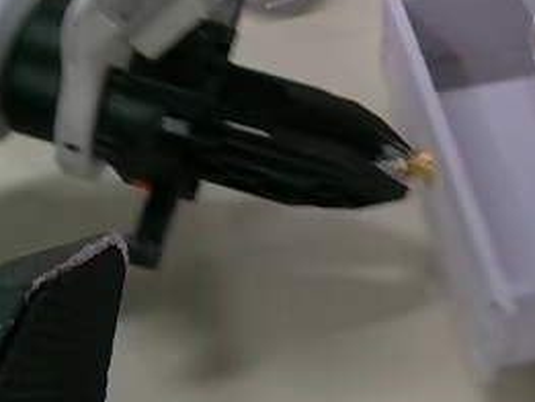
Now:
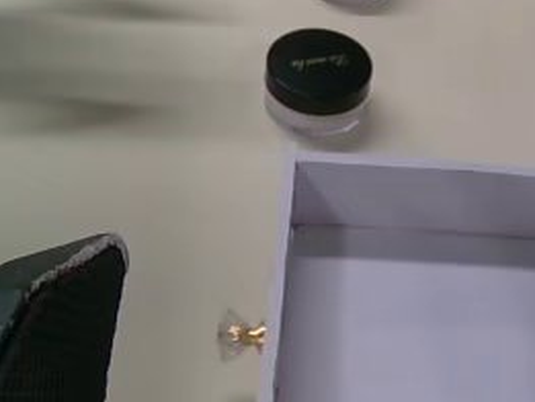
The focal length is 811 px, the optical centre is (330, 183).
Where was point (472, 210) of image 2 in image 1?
[431, 31]
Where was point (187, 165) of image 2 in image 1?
hidden
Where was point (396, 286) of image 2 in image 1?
hidden
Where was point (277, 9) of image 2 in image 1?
out of view
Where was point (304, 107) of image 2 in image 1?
out of view
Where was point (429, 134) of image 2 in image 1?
out of view
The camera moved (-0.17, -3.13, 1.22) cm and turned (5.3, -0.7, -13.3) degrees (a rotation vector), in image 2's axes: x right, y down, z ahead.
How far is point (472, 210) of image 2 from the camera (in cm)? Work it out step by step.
Same point in image 1: (431, 31)
Lens distortion: small
Without the rotation = (431, 31) rotated by (-5.3, 0.7, 13.3) degrees = (463, 135)
Shift in y = 135 − 210 = -75 px
Pixels from centre = 135 − 183 = -48 px
Depth = (focal length × move down − pixels from centre × move ahead) ÷ shift = (811 × (-3.13) − (-48) × 1.22) ÷ (-75) = (-2538.43 − (-58.56)) ÷ (-75) = -2479.87 ÷ (-75) = 33.1 cm
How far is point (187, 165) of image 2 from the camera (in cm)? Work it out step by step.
Same point in image 1: hidden, so can't triangulate
Estimated depth ≈ 37.8 cm
